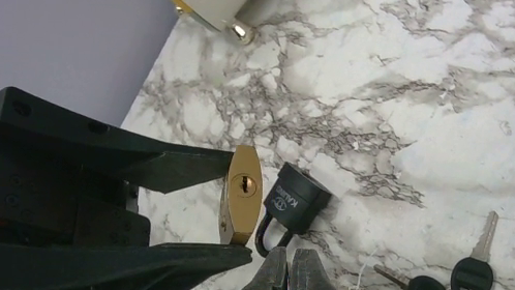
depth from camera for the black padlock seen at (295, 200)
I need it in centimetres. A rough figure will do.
36 cm from the camera.
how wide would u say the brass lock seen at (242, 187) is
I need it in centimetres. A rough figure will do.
Best guess: 2 cm.
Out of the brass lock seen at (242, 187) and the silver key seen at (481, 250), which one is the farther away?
The silver key, I'd say.
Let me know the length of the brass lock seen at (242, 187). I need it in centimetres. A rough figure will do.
That's around 5 cm.
